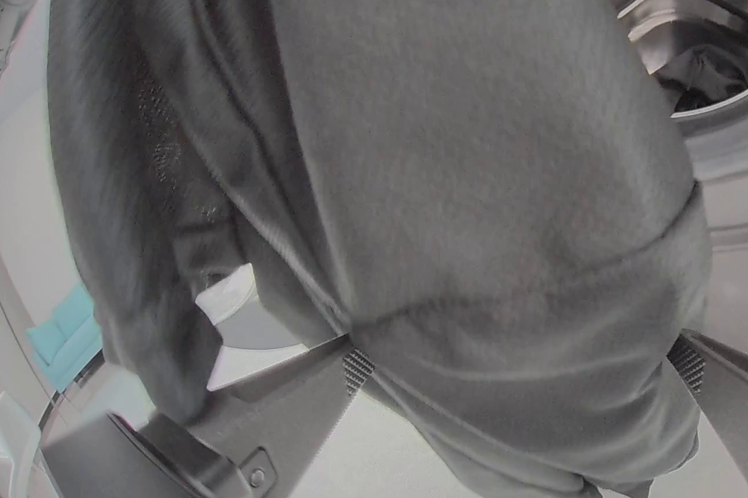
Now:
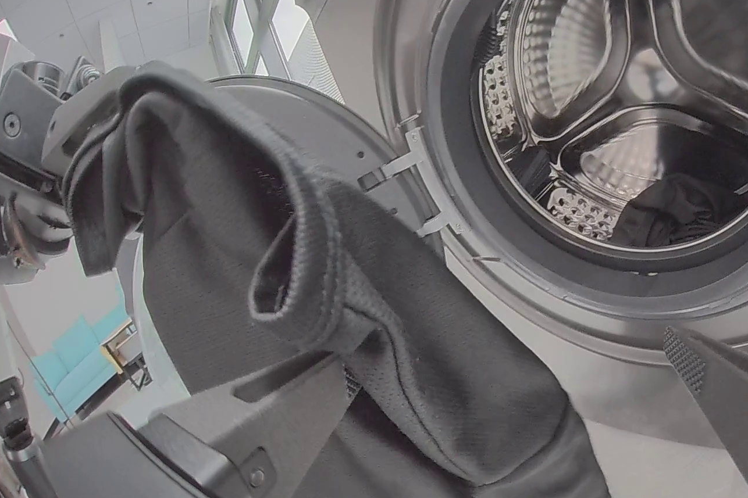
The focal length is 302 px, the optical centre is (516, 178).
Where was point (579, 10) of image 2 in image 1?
out of view
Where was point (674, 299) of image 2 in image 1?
[724, 137]
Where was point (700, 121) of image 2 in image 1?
[725, 12]
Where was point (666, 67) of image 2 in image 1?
out of view
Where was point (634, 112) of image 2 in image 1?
out of view
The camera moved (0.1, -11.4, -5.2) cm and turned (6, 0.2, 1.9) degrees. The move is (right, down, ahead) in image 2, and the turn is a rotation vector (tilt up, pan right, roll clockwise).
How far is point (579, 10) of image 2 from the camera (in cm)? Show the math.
Match in image 1: out of view, so can't triangulate
Depth ≈ 44.1 cm
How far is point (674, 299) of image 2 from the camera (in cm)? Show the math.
Match in image 1: (724, 137)
Lens distortion: too large to triangulate
Depth ≈ 22.4 cm
